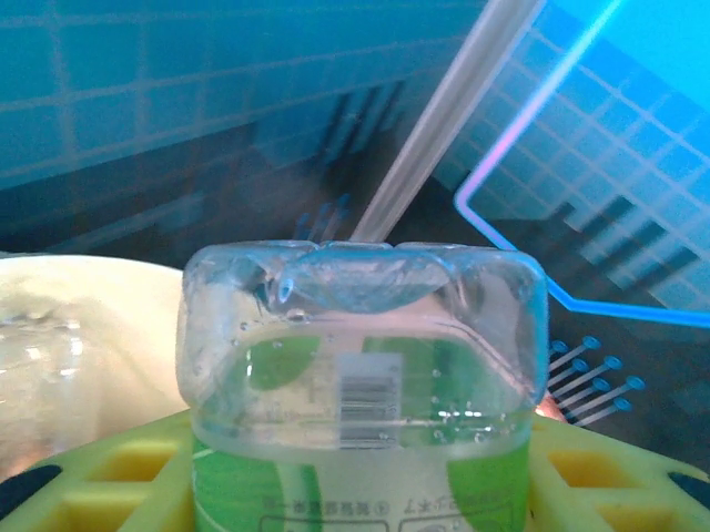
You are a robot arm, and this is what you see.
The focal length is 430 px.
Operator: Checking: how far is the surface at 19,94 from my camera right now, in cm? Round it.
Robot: Around 18 centimeters.
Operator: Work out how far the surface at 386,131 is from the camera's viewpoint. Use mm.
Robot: Around 492 millimeters.
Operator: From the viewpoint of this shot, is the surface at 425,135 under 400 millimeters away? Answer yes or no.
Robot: No.
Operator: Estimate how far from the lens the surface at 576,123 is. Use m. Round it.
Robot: Around 0.48 meters.
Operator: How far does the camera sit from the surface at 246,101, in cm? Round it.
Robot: Around 28 centimeters.
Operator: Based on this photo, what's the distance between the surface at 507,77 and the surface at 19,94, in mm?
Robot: Around 472 millimeters.
